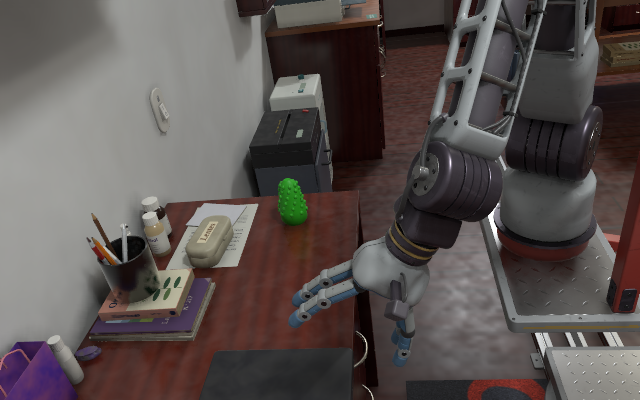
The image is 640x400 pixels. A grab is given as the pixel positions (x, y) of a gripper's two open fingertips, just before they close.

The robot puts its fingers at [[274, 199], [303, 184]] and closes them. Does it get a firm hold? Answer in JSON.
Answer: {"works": true}

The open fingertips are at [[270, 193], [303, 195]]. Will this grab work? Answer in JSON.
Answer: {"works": true}

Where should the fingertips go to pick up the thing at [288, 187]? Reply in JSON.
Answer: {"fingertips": [[272, 190], [306, 192]]}

